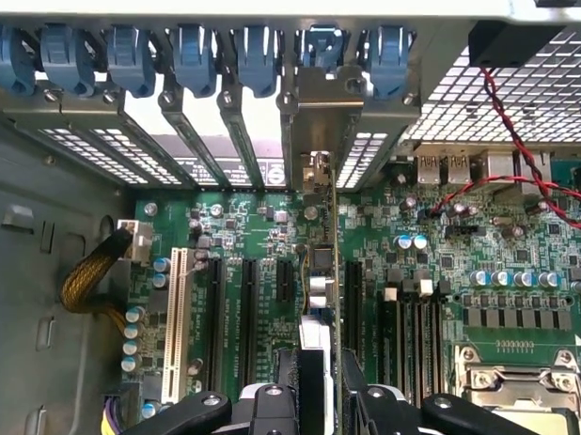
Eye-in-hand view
* **z offset the spot at pixel (254, 355) from the spot at pixel (369, 133):** 7.7 centimeters
* **the CPU socket located at (523, 392) range from camera:** 20.6 centimeters
* **distant one of the spot at pixel (126, 411), the spot at pixel (451, 188):** The spot at pixel (451, 188)
* **distance camera to the spot at pixel (150, 366):** 21.5 centimeters
* **the spot at pixel (567, 340) depth:** 21.6 centimeters
* **sensor-to-spot at pixel (370, 345) distance:** 21.7 centimeters
* **distance the CPU socket located at (523, 392) to the spot at pixel (370, 345):** 8.8 centimeters
